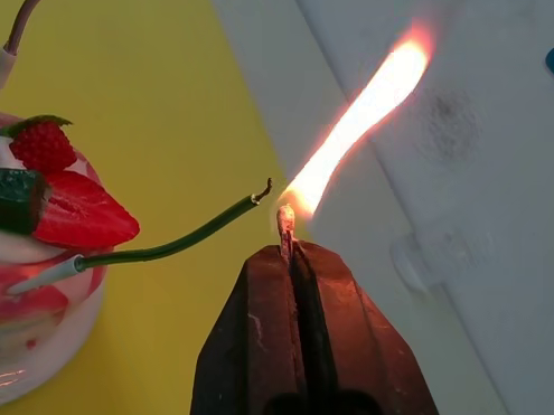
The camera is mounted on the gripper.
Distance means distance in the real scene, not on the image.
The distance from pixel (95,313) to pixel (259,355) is 16.5 cm.
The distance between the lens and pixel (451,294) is 58.3 cm.
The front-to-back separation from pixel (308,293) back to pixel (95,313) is 12.5 cm.
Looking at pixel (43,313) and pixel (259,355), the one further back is pixel (43,313).
